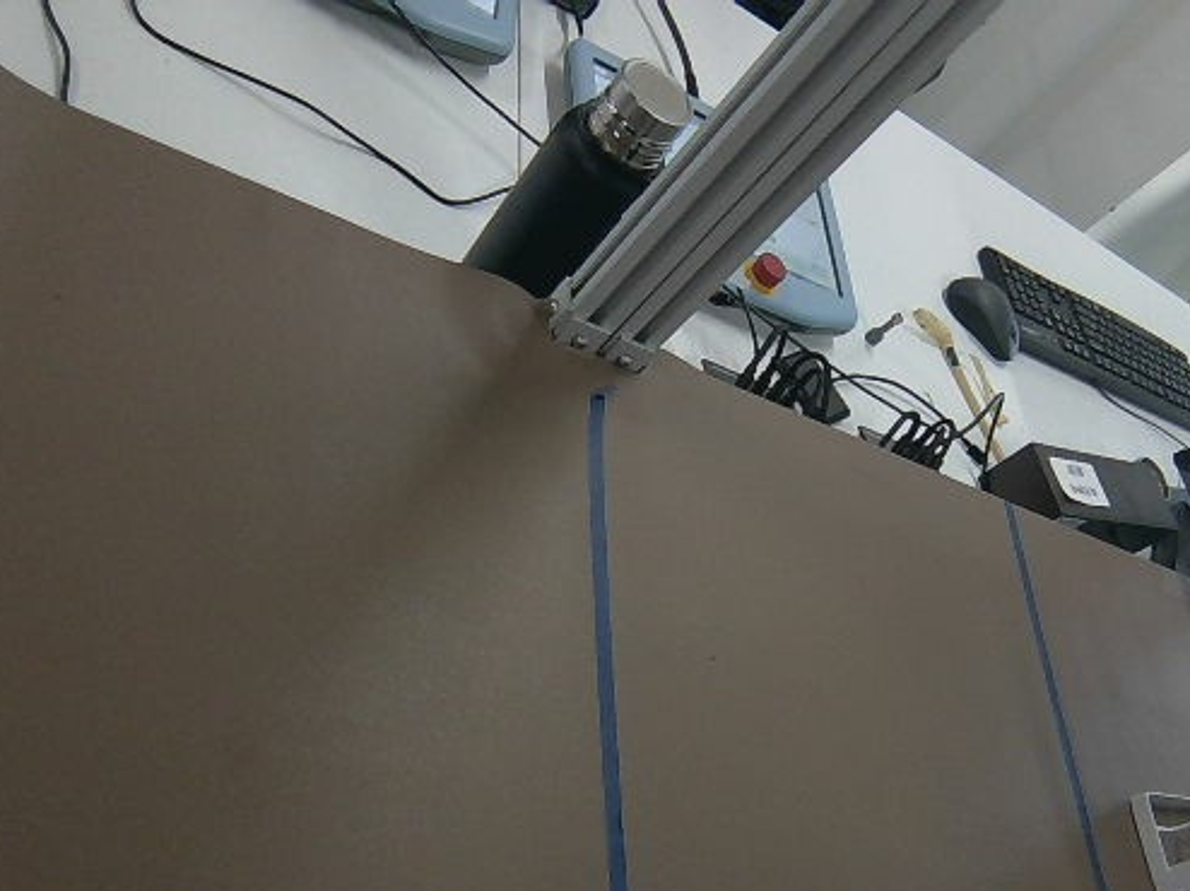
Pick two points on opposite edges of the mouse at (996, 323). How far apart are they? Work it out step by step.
Actual size ≈ 10.2 cm
Endpoints: (956, 280), (1018, 347)
Size in pixels = √((1018 - 956)² + (347 - 280)²) = 91 px
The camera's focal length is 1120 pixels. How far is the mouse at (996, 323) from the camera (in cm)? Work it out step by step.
Distance = focal length × actual size / size in pixels = 1120 × 10.2 / 91 = 125.5 cm
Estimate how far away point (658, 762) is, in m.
0.577
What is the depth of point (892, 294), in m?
1.171
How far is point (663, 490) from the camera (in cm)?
66.9
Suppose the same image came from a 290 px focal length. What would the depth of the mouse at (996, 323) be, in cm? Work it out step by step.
Distance = focal length × actual size / size in pixels = 290 × 10.2 / 91 = 32.5 cm
